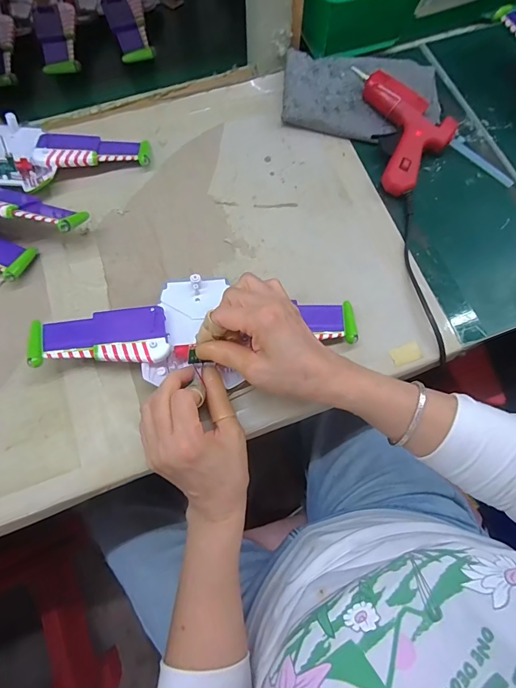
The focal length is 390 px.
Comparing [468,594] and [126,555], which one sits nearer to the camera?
[468,594]

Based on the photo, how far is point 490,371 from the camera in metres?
0.639

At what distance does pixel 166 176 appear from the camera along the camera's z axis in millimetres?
454

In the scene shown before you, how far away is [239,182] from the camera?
451 millimetres

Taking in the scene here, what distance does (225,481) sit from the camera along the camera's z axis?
1.033 ft

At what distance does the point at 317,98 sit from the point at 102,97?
1.018 feet

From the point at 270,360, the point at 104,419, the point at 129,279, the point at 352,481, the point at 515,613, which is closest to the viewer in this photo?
the point at 515,613

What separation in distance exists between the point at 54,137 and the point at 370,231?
371 mm

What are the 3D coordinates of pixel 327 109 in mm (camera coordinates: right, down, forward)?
(82, -278, 466)

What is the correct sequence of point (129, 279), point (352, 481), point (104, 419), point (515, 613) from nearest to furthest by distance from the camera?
point (515, 613), point (104, 419), point (129, 279), point (352, 481)

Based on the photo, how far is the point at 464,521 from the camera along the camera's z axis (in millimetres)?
449

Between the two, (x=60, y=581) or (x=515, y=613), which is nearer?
(x=515, y=613)

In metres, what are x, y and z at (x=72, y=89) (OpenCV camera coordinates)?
(-0.264, -0.363, 0.560)

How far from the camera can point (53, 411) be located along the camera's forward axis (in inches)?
14.32

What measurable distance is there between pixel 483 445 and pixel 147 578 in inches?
16.96

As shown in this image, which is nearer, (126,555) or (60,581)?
(126,555)

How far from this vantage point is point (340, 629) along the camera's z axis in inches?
8.46

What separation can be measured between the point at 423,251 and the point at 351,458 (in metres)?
0.262

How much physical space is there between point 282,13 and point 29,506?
56.2 centimetres

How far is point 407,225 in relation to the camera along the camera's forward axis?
436 millimetres

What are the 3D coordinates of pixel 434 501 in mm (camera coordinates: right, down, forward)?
(201, 180, 448)

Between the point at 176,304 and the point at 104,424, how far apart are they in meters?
0.130

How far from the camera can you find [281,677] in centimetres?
21.1
